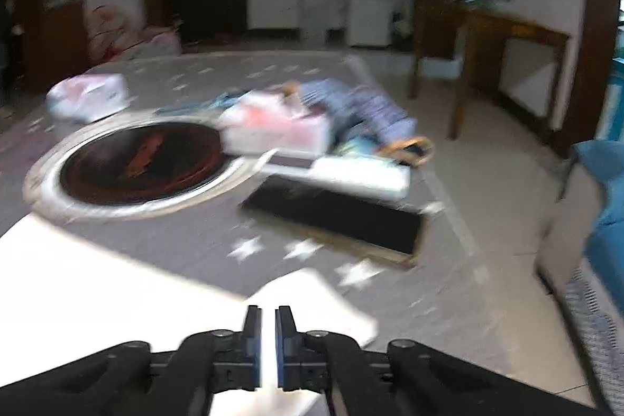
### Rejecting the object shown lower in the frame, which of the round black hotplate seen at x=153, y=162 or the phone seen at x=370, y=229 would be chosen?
the round black hotplate

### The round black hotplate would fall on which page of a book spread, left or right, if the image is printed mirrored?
right

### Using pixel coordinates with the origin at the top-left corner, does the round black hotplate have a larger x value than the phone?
no

